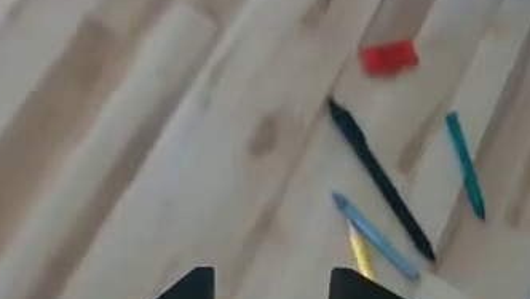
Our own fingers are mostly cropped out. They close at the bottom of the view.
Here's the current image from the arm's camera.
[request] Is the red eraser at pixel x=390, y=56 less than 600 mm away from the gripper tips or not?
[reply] yes
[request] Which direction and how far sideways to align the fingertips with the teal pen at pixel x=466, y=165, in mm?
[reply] Roughly 175 mm right for the teal pen at pixel x=466, y=165.
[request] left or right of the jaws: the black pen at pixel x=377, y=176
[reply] The answer is right.
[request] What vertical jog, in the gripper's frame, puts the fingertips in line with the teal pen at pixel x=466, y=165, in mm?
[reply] The up/down offset of the teal pen at pixel x=466, y=165 from the tool axis, in the gripper's own frame, is 56 mm down.
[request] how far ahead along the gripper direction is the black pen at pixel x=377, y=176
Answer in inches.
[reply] Roughly 11.1 in.
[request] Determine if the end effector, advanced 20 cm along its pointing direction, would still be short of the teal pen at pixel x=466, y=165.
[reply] yes
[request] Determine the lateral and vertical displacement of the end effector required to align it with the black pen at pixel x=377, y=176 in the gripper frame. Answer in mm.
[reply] The in-plane displacement from the gripper axis to the black pen at pixel x=377, y=176 amounts to 98 mm right and 59 mm down.
